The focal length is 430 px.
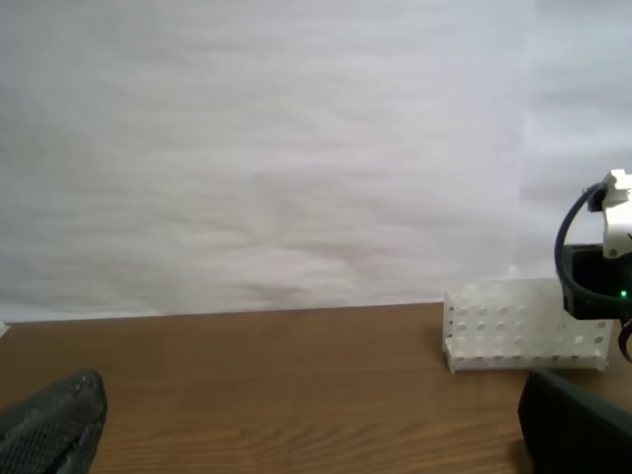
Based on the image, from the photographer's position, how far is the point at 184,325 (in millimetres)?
660

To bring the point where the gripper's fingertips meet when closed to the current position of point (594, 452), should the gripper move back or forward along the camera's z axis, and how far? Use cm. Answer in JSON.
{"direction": "back", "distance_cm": 2.6}

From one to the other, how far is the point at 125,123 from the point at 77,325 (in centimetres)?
33.2

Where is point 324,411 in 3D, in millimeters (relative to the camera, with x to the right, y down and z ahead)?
(9, 188, 458)

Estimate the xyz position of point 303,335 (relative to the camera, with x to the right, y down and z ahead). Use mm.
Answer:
(-18, 141, 613)

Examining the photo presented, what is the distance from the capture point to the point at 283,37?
0.58 meters

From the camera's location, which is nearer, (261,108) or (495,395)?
(495,395)

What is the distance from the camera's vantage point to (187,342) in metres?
0.61

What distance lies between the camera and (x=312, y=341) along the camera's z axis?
0.60 metres

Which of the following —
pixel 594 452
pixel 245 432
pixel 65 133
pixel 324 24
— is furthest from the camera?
pixel 65 133

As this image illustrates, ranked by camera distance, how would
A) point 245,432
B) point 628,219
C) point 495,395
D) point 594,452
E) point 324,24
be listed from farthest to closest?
point 324,24 > point 495,395 > point 245,432 > point 628,219 > point 594,452

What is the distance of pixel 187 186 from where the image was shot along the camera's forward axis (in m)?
0.64

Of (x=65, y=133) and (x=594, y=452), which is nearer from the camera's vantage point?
(x=594, y=452)

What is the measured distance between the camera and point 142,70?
59.2cm

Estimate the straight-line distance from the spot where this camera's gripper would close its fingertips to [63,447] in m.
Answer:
0.05

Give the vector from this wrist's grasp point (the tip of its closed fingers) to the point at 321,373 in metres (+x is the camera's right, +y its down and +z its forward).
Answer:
(0.009, 0.131, 0.427)

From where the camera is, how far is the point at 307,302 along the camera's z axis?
69.2cm

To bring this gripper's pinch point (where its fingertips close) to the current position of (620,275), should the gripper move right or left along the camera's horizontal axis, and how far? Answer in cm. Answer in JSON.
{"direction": "right", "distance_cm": 26.5}

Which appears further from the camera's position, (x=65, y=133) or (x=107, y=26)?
(x=65, y=133)

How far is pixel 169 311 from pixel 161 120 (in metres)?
0.31

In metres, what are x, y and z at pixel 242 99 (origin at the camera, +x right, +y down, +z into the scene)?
(-0.103, -0.194, 0.601)

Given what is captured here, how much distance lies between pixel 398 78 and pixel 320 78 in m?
0.11

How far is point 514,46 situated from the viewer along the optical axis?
578 mm

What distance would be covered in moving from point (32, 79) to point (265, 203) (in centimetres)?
37.5

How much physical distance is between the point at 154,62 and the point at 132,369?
16.46 inches

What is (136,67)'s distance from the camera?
0.59m

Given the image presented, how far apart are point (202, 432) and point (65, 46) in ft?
1.78
